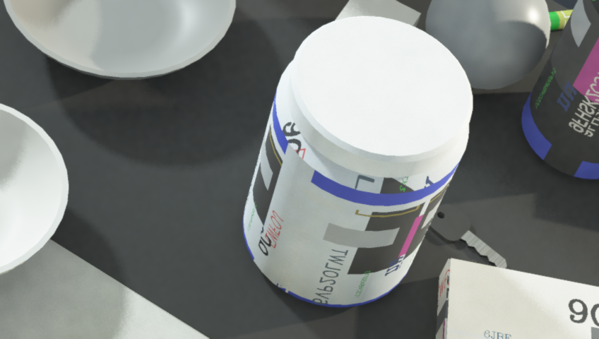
does the key seen at <460, 231> exceed 170 cm in distance from the camera
1: No 2: Yes
1
Is the jar seen at <355, 159> less than 33 cm from the camera?
1: No 2: Yes
1
Is the point at <509, 237> in excess of 40 cm from the lens?
1: Yes 2: No
1
How much more distant than the point at <279, 140> is the point at <504, 56>?
1: 12.1 cm 2: 49.4 cm 3: 100.0 cm 4: 24.4 cm
1
Find the distance between the point at <504, 56> and the key seen at <460, 231>.
1: 9.5 cm 2: 4.7 cm
1
